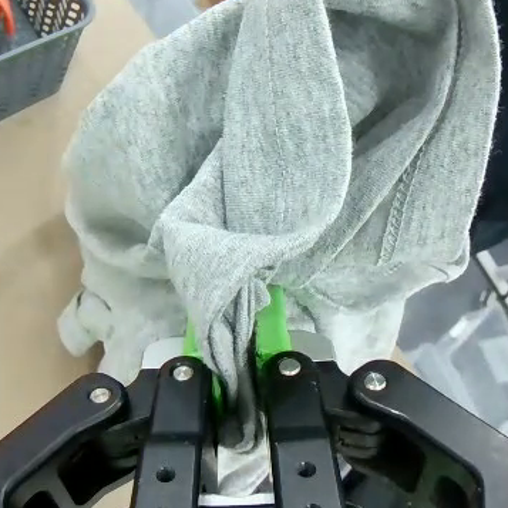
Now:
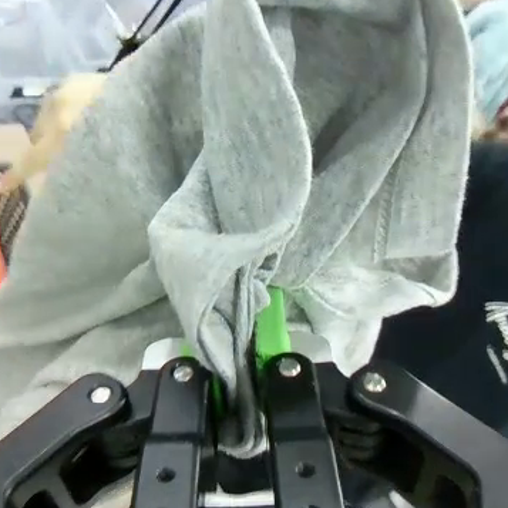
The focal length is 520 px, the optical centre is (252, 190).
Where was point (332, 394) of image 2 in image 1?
on the gripper
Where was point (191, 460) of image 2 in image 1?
on the gripper
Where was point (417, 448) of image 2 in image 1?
on the gripper
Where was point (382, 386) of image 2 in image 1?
on the gripper
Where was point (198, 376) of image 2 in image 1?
on the gripper
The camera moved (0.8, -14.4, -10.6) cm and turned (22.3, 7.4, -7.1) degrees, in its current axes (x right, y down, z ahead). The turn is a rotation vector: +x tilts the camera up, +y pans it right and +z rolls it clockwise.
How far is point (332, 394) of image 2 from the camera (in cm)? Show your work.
In image 1: it moves with the camera, so can't triangulate
Depth ≈ 10.0 cm
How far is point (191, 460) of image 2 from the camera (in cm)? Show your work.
In image 1: it moves with the camera, so can't triangulate
Depth ≈ 8.1 cm
